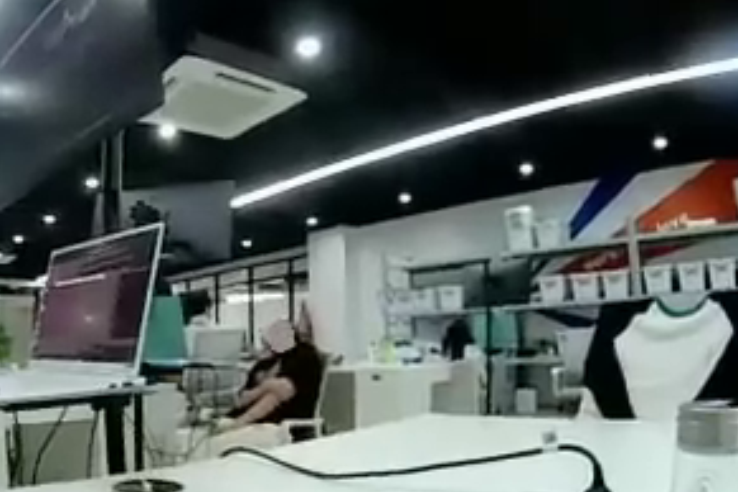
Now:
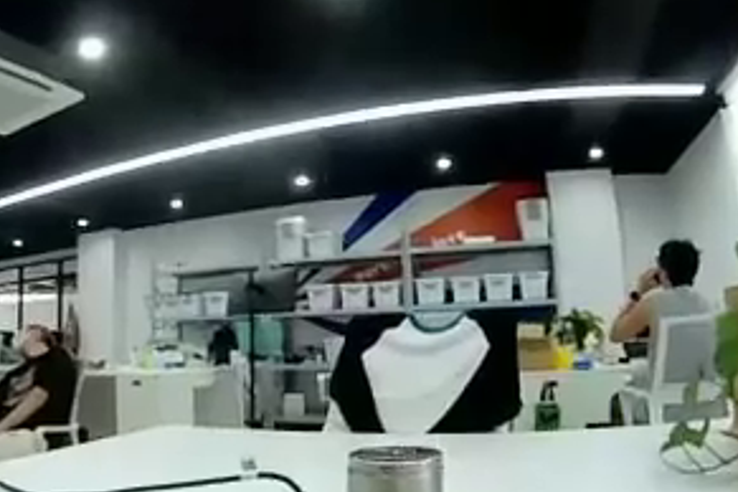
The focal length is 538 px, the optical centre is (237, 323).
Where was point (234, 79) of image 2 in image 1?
[450, 69]
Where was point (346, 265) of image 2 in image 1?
[574, 254]
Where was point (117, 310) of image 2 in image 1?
[351, 307]
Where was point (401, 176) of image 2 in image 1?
[622, 158]
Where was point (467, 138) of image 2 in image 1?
[681, 114]
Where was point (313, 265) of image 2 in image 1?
[542, 255]
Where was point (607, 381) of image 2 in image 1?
out of view
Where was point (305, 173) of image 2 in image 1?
[528, 161]
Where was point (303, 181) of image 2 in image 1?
[527, 169]
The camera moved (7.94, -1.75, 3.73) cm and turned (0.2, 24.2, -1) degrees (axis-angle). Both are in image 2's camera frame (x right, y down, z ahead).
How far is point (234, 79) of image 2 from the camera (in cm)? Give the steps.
Same point in image 1: (450, 69)
Lens distortion: too large to triangulate
Depth by eye ~ 362.7 cm
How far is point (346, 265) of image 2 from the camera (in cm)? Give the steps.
Same point in image 1: (574, 254)
Lens distortion: too large to triangulate
Depth by eye ~ 525.5 cm
